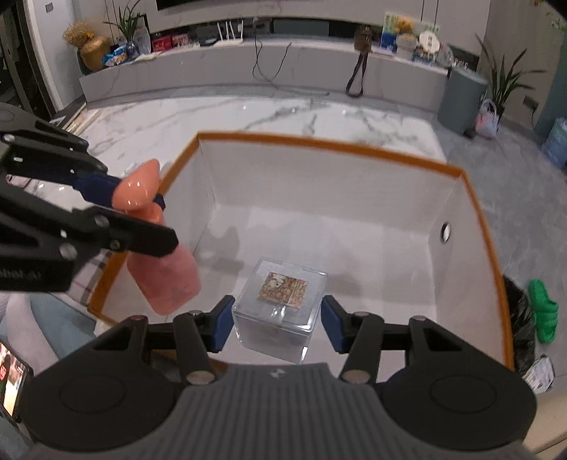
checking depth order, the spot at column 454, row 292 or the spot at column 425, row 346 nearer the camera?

The spot at column 425, row 346.

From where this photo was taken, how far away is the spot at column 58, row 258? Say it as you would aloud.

Seven centimetres.

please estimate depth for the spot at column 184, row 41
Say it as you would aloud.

One hundred sixty-two centimetres.

